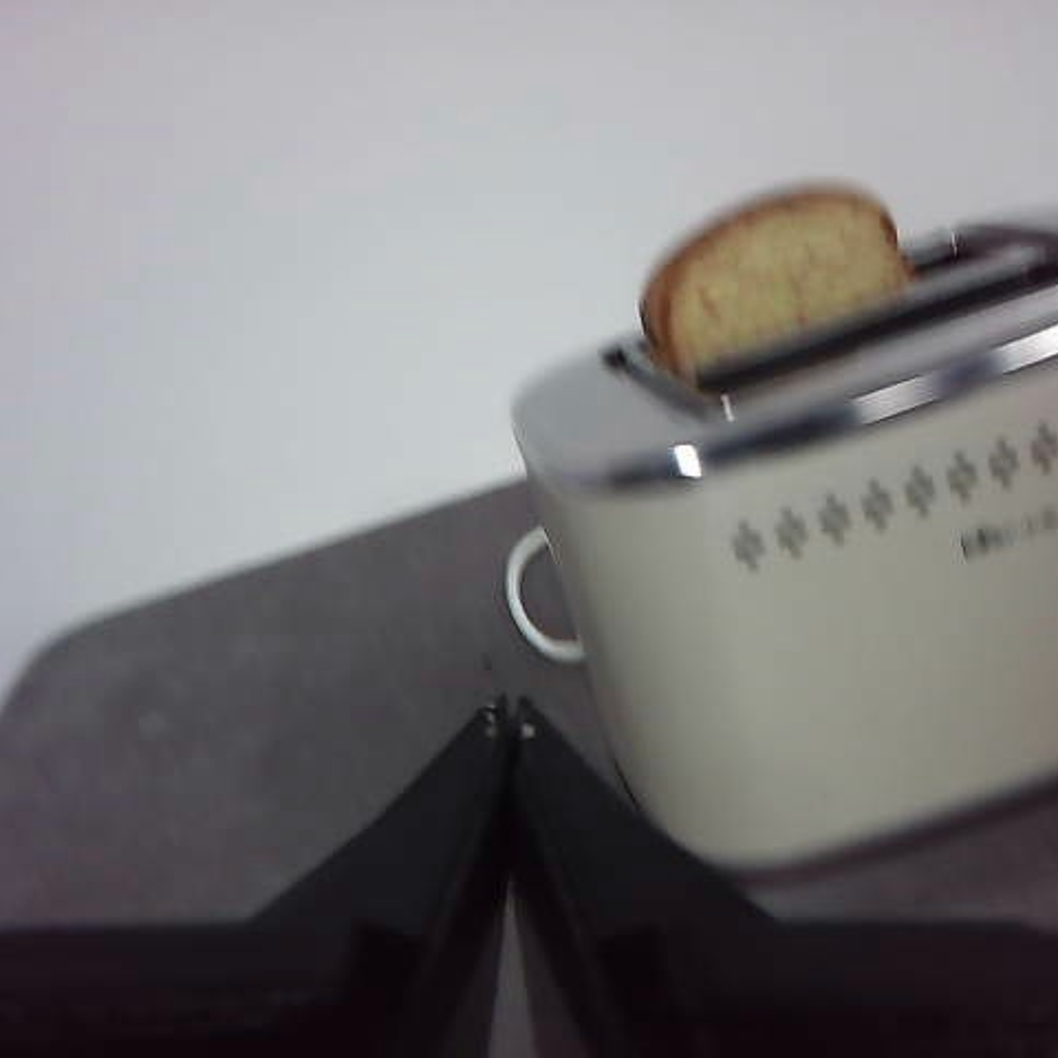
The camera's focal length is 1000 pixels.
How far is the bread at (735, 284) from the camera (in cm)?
36.7
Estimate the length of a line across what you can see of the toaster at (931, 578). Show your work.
Real span: about 17.7 cm
Edges: (851, 316), (998, 796)
Span in pixels = sqrt((998 - 851)^2 + (796 - 316)^2) = 502 px
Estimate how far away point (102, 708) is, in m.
0.66
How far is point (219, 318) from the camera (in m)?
0.74
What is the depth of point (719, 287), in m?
0.37
